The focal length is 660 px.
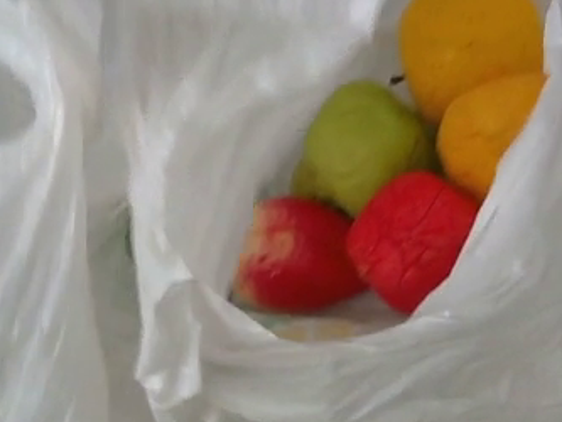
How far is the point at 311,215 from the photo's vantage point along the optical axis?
315 mm

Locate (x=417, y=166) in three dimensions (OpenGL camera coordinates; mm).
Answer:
(65, 21, -312)

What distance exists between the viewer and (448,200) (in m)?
0.280

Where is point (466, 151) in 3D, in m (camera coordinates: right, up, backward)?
(0.079, 0.026, -0.280)

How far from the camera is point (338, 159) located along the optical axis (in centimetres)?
31.3

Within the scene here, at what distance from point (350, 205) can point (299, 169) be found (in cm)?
3.5

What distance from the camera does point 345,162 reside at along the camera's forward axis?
1.019ft

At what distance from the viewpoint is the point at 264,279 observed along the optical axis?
0.309 meters

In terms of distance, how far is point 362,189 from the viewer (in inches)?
12.14

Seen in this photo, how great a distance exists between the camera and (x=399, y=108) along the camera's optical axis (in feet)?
1.048

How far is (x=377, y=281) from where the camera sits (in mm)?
290

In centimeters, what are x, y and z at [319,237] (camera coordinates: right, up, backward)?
(1.9, -1.2, -31.0)

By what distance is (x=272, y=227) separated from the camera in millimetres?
313
